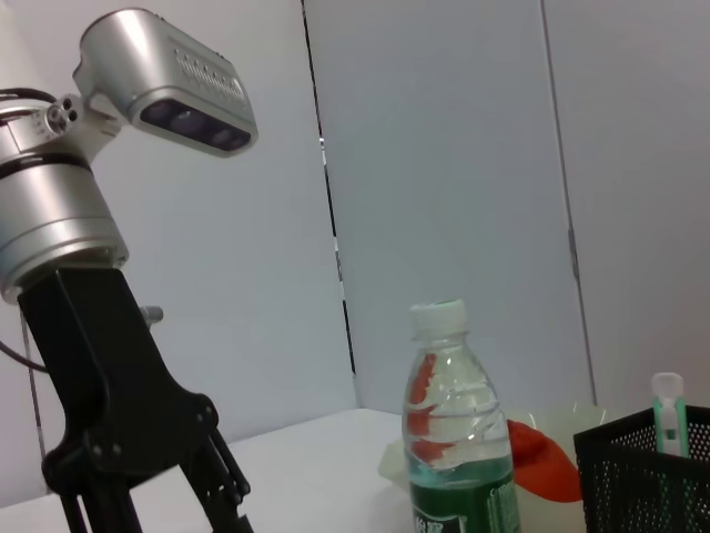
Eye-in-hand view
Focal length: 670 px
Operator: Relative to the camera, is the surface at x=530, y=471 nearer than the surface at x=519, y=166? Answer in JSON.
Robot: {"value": true}
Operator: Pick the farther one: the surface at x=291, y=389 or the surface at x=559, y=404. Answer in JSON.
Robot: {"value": "surface at x=291, y=389"}
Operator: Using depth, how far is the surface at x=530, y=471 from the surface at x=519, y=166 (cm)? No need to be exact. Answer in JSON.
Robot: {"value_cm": 31}
